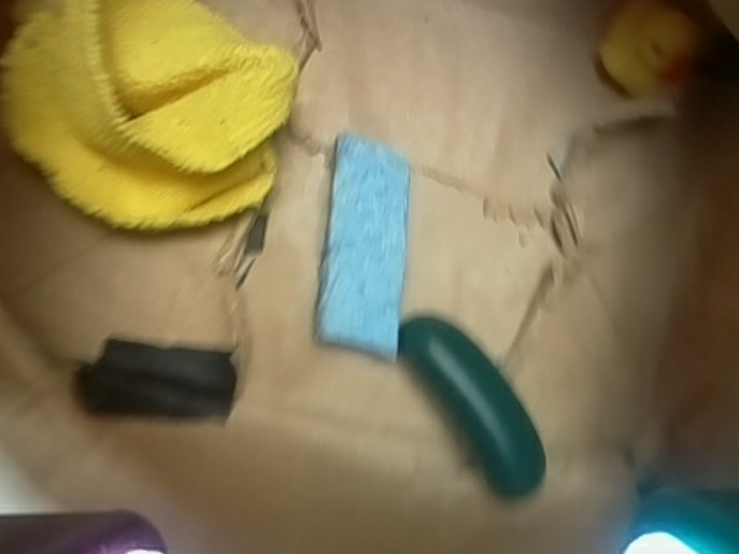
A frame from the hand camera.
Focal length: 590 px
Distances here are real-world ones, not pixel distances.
The spot at pixel column 7, row 116 lies at a distance from the spot at pixel column 111, row 217 of about 4.3 cm.
Relative to the camera, the spot at pixel column 20, row 57 sits at a depth of 17.2 cm.
Given the spot at pixel column 7, row 116 and the spot at pixel column 700, row 233, the farther one from the lens is the spot at pixel column 700, row 233.
From where the picture was taken, the spot at pixel column 111, row 217 is about 19.3 cm away.
The spot at pixel column 700, row 233 and the spot at pixel column 20, row 57 sit about 23.9 cm from each other.
The spot at pixel column 315, row 292 and the spot at pixel column 713, row 32 are 17.4 cm apart.
The camera is separated from the spot at pixel column 315, row 292 by 21.2 cm.
The camera is separated from the spot at pixel column 713, row 32 by 21.4 cm.
